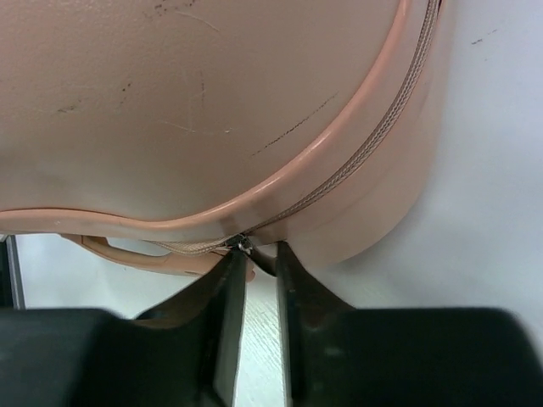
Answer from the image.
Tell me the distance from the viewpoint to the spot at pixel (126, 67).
9.0 cm
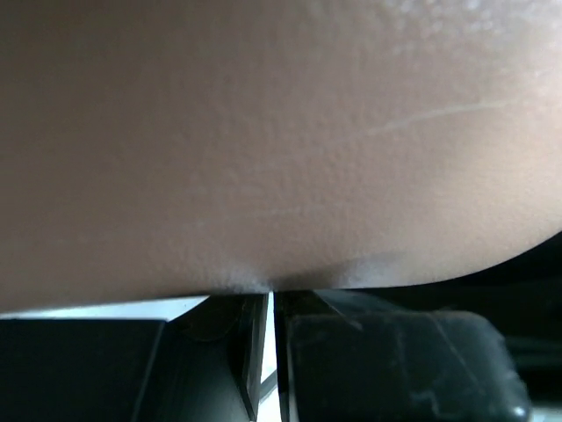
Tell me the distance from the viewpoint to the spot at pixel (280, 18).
4.2 cm
